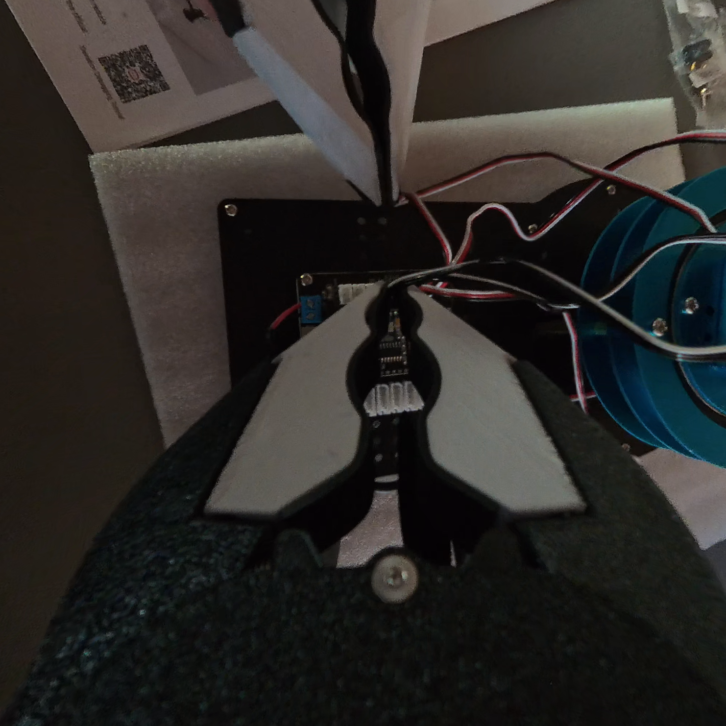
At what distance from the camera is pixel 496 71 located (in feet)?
0.645

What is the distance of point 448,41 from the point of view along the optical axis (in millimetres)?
191

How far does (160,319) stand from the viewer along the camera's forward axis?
0.585 feet

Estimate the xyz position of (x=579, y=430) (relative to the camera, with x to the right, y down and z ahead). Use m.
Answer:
(0.043, 0.013, 0.075)

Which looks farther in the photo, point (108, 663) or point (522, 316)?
point (522, 316)

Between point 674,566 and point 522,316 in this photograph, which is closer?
point 674,566

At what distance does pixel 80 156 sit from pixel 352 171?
12.3 centimetres

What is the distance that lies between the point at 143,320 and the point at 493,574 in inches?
6.80

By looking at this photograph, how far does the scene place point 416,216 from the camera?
18.6 centimetres

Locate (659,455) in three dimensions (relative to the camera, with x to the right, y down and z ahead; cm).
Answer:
(18.1, 5.5, 23.1)

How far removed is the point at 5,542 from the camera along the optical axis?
18.0 cm

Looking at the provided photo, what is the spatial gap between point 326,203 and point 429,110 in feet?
0.261

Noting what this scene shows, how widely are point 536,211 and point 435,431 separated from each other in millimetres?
170

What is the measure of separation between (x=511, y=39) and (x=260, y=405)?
0.792ft

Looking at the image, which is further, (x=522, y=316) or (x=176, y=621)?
(x=522, y=316)

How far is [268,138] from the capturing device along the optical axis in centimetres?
17.8

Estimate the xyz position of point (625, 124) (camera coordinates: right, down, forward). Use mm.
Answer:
(156, -142, 208)

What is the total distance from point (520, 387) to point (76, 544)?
0.195 metres

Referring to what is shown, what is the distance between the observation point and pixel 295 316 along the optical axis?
6.41 inches

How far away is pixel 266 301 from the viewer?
0.580 feet

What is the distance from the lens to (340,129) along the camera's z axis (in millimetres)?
116
